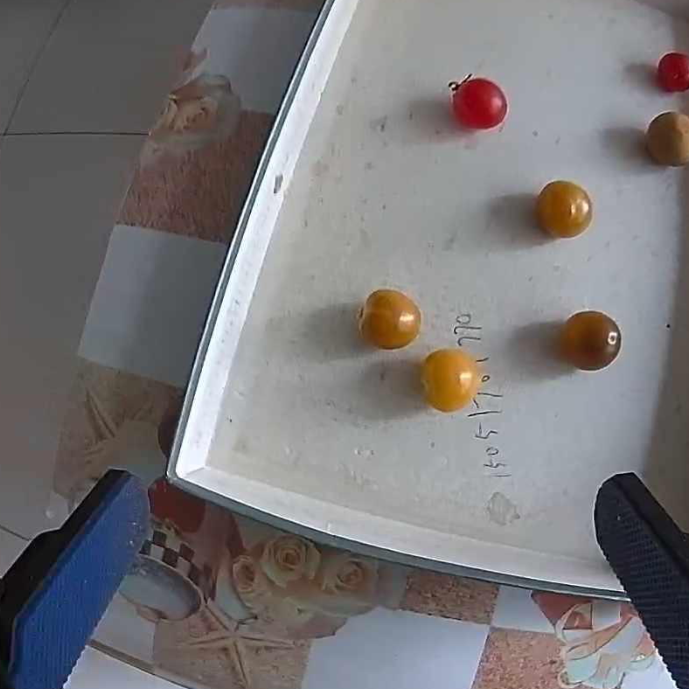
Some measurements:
Seen from the camera, does reaching the small brown fruit @ x=672, y=135 from its right put the hand between the red tomato @ x=478, y=103 and the small brown fruit @ x=672, y=135?
Options: yes | no
Answer:
no
To slide the small brown fruit @ x=672, y=135 away from the brownish-yellow tomato @ x=391, y=320, which way do I push it, right or left, from the camera's view?
Options: right | left
Answer:
right
